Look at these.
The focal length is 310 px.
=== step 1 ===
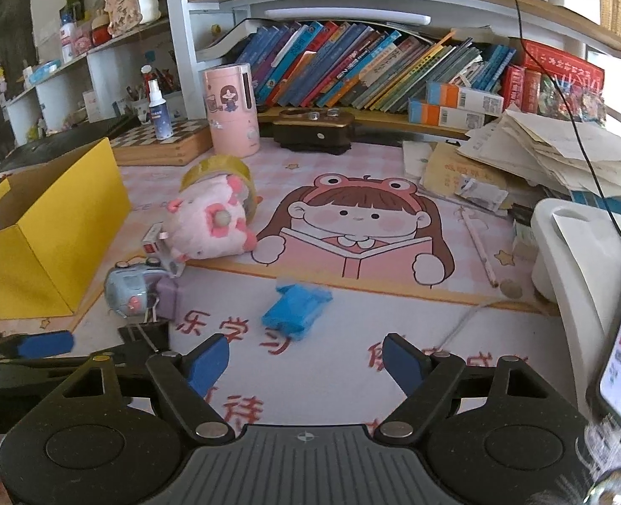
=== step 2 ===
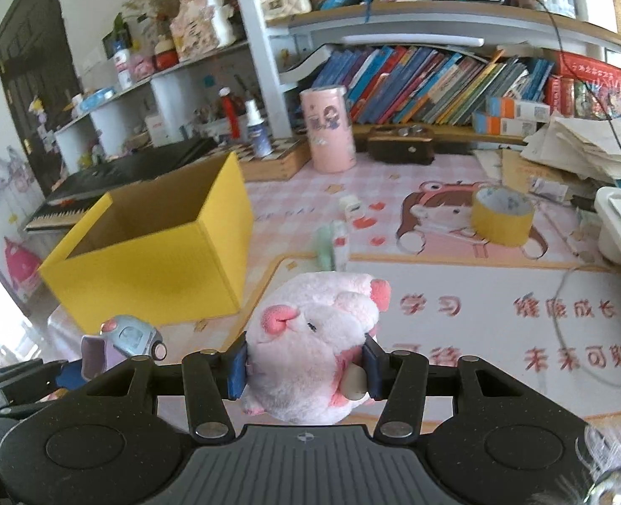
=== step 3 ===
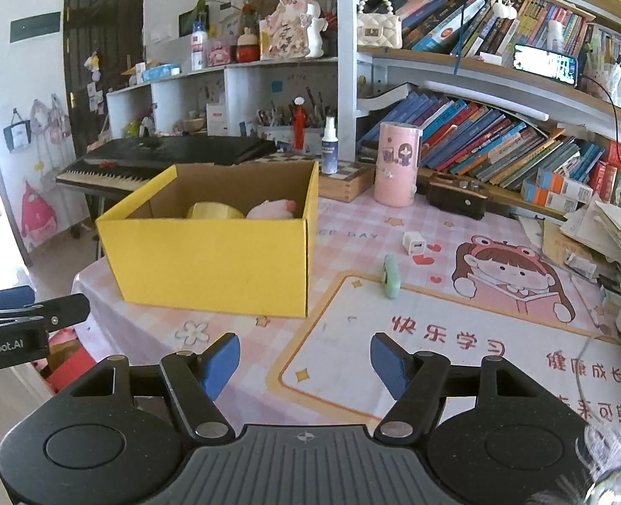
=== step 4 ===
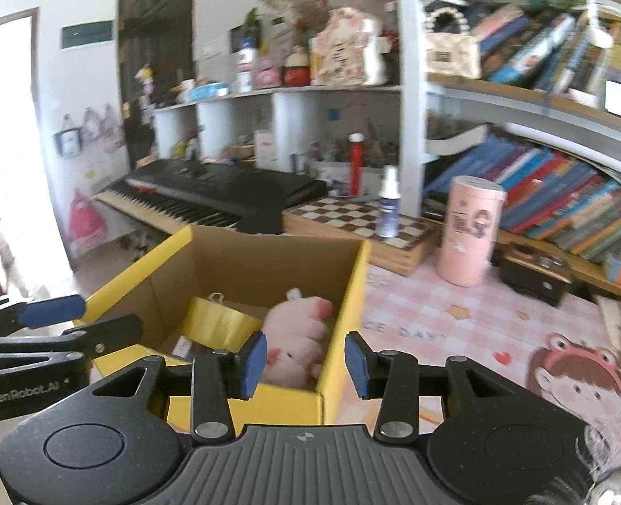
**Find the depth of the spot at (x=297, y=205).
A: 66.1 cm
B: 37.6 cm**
A

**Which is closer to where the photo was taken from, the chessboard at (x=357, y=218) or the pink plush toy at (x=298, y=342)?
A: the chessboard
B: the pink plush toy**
B

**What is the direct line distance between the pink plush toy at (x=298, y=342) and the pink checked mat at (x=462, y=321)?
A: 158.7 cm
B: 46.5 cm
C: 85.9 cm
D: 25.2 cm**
D

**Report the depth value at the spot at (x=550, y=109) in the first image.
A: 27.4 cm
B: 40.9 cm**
B

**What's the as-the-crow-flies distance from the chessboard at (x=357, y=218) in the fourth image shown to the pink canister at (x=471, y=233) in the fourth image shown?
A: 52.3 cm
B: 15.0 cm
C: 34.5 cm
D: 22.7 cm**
D

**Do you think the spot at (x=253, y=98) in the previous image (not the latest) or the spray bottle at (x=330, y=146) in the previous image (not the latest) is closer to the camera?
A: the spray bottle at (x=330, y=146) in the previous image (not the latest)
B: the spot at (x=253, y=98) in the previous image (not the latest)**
A

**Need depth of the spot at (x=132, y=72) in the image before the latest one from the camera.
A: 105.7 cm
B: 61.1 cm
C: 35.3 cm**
A

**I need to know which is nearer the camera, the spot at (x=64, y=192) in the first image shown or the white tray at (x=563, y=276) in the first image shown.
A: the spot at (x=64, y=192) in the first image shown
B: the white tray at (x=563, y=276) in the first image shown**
B

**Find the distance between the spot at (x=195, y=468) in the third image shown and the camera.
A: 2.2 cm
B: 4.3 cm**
B

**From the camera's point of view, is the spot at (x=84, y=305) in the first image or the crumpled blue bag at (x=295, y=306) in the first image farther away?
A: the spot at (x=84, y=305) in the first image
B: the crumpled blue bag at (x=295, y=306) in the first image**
A

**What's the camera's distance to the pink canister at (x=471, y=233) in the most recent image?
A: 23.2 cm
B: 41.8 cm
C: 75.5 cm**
B

